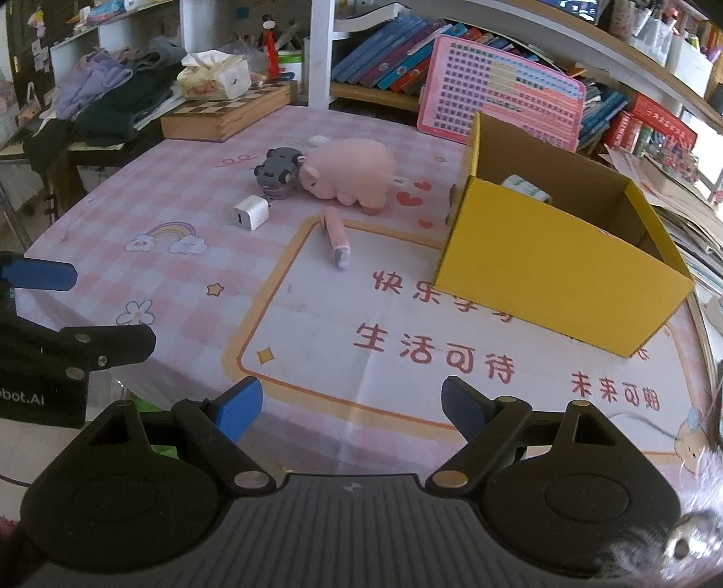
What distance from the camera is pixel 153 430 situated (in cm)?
7.1

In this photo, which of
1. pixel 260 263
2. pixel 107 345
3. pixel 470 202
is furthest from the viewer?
pixel 260 263

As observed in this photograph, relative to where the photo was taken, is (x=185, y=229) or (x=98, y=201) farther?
(x=98, y=201)

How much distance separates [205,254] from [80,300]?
0.479 ft

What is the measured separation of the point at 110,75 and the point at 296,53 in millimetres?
438

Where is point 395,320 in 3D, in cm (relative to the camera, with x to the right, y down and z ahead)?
(3.8, 1.6, 27.9)

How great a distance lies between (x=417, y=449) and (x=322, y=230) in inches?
9.21

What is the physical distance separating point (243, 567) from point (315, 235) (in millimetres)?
326

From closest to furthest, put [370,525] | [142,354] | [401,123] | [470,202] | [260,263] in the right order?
[370,525] → [142,354] → [470,202] → [260,263] → [401,123]

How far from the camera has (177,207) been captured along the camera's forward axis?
0.36 meters

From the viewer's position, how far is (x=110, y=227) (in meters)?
0.34

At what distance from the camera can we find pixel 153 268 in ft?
0.96

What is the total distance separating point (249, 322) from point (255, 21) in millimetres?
979

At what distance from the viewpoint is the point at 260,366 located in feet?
0.79

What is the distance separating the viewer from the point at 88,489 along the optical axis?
0.136ft

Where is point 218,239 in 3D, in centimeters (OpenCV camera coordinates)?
(-13.5, -6.2, 32.8)

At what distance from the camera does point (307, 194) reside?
0.39 m

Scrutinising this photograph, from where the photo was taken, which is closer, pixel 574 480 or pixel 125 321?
pixel 574 480

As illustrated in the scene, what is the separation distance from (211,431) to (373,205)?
32.9 centimetres

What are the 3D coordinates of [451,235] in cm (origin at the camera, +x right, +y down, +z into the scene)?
(8.1, -5.2, 25.7)

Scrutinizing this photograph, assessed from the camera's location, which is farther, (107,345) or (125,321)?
(125,321)

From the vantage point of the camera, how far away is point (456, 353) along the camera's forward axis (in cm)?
26.1

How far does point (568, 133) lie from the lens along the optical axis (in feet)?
1.63
